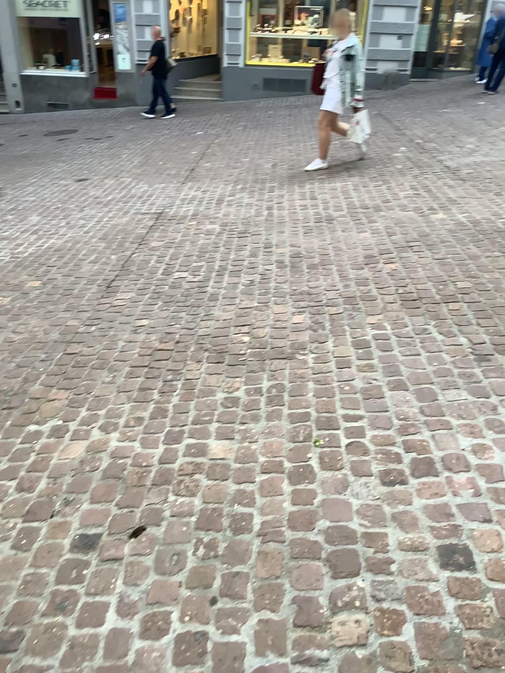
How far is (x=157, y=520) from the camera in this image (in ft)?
6.28

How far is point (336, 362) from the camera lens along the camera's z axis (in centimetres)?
271

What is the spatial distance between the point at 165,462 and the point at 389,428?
894 mm

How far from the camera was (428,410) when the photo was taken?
2307mm

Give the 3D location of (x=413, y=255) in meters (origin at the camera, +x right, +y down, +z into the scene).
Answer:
(1.13, -0.52, 3.90)

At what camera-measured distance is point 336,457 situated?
2.11 m

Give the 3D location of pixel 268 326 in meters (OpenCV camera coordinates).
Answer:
(0.09, -0.02, 3.14)

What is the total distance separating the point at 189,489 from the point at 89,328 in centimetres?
159

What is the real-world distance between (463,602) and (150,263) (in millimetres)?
3292

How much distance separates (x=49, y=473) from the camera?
219 cm

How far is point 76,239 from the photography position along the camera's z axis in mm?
4910

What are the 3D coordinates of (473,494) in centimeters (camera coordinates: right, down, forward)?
(74, 55, 187)

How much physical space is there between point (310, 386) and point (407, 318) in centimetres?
83

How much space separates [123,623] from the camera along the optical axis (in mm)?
1587

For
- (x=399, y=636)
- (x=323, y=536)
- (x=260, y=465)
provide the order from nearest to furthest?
(x=399, y=636), (x=323, y=536), (x=260, y=465)

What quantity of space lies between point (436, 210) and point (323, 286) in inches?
71.2

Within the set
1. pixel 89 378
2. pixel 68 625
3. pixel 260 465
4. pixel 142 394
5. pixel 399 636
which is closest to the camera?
pixel 399 636

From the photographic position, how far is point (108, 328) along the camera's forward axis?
331 cm

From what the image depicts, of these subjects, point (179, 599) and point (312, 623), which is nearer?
point (312, 623)

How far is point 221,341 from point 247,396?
56 centimetres

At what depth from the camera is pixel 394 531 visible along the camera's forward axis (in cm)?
176

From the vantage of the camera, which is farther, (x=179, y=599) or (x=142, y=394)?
(x=142, y=394)

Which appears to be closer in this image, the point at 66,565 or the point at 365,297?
the point at 66,565
